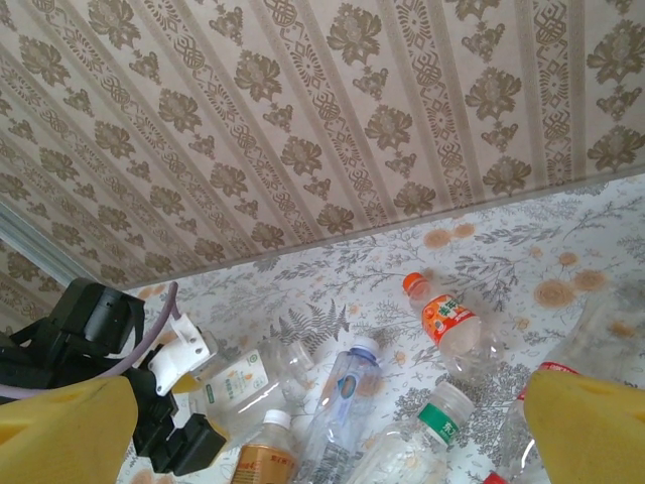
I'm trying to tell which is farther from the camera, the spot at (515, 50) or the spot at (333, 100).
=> spot at (333, 100)
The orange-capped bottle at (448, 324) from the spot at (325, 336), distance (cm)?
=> 19.4
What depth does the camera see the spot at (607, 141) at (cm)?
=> 53.4
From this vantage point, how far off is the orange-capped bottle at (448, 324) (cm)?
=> 42.1
